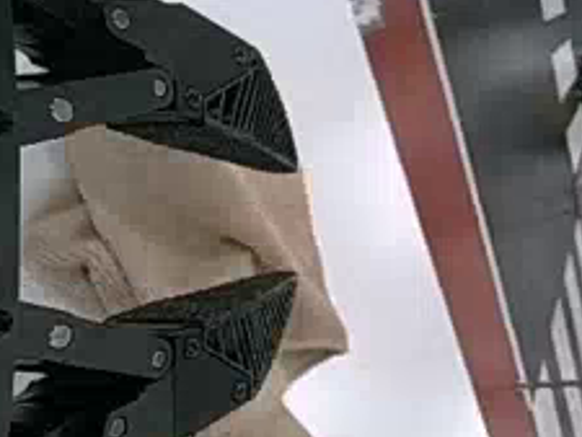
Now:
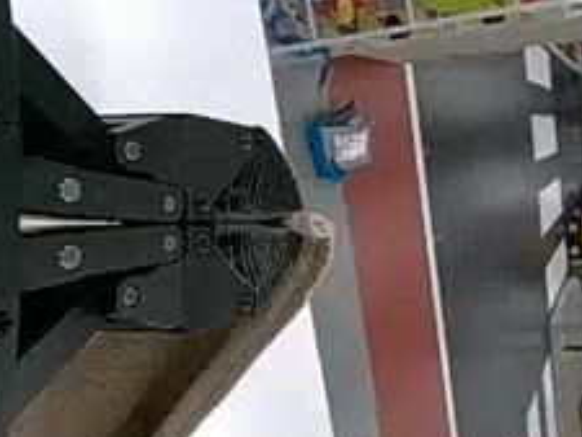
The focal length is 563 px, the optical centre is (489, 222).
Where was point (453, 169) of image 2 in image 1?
[465, 34]
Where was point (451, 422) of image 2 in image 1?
[497, 284]
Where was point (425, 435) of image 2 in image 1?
[475, 296]
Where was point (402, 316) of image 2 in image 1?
[438, 185]
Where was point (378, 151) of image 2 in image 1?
[390, 14]
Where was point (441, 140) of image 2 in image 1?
[447, 4]
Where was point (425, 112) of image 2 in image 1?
out of view
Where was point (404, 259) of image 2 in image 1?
[431, 129]
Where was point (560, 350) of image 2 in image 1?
out of view
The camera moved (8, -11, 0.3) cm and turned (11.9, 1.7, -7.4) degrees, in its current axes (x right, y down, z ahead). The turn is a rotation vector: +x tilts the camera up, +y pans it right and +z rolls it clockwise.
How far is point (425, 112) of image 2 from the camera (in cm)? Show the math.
Match in image 1: out of view, so can't triangulate
Depth by eye ≈ 330.9 cm
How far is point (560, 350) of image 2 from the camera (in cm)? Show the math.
Match in image 1: out of view, so can't triangulate
Depth by eye ≈ 711.1 cm
